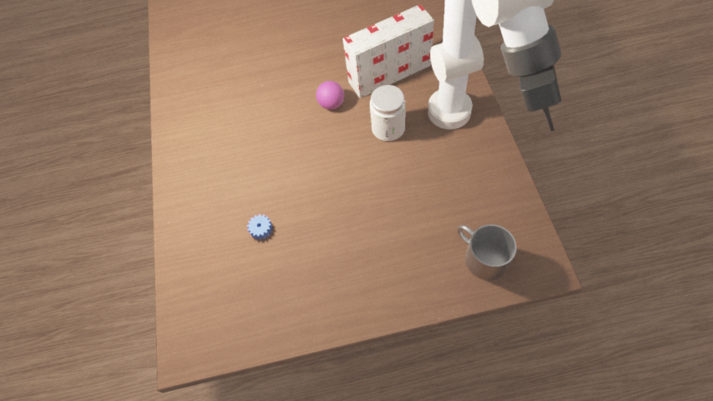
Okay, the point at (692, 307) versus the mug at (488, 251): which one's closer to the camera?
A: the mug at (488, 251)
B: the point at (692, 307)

A: the mug at (488, 251)

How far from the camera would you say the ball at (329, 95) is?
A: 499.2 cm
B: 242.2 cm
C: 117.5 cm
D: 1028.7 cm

C: 117.5 cm

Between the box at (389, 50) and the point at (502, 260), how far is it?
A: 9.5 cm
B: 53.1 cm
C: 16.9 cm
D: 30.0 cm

B: 53.1 cm

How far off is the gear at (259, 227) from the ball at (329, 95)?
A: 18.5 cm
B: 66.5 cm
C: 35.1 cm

C: 35.1 cm

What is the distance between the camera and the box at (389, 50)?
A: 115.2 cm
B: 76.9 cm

A: 115.2 cm

